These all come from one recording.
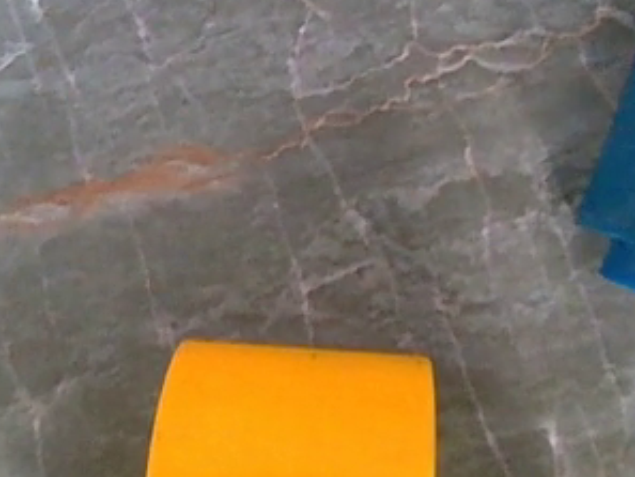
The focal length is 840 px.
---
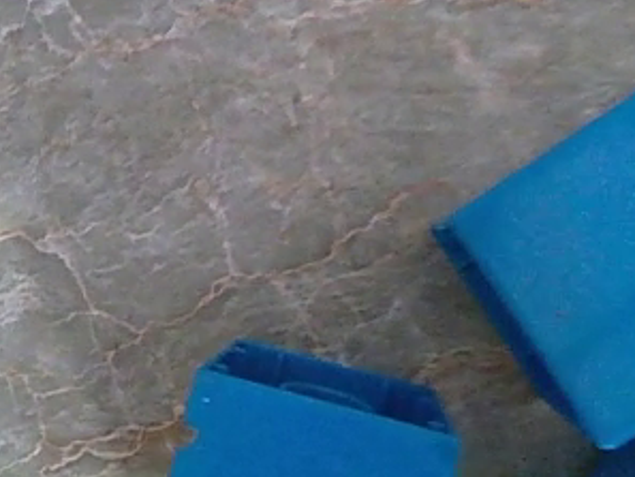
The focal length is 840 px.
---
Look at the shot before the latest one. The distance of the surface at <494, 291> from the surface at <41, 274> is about 2 inches.
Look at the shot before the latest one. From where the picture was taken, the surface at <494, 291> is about 4 inches away.
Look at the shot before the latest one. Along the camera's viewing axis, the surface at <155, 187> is 4 inches out.
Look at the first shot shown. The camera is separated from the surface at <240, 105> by 4 inches.
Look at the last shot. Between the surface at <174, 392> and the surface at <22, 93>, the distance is 2 inches.
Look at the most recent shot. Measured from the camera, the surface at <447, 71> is 5 inches away.
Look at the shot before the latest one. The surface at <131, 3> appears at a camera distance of 4 inches.
